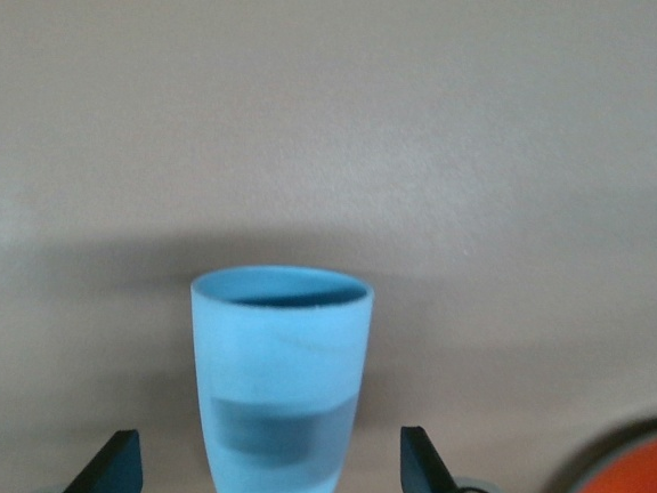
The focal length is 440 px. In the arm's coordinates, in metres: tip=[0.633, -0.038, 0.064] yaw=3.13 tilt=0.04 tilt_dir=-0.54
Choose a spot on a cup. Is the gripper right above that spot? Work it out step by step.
Cup: pixel (278, 393)
Spot straight below the gripper: (272, 430)
Error right in the picture ≈ 0.003 m
Error up in the picture ≈ 0.016 m
Picture right, in the arm's axes = (cos(yaw), sin(yaw)) = (cos(3.13), sin(3.13)) = (-1.000, 0.012)
Picture up, in the arm's axes = (-sin(yaw), cos(yaw)) = (-0.012, -1.000)
Move = error right × picture right + error up × picture up = 0.003 × (-1.000, 0.012) + 0.016 × (-0.012, -1.000) = (-0.003, -0.016) m
Goal = tip + move = (0.633, -0.038) + (-0.003, -0.016) = (0.630, -0.054) m
Length of the move = √((-0.003)² + (-0.016)²) = 0.016 m
Lined up (within 0.02 m)? 0.016 < 0.02, so yes
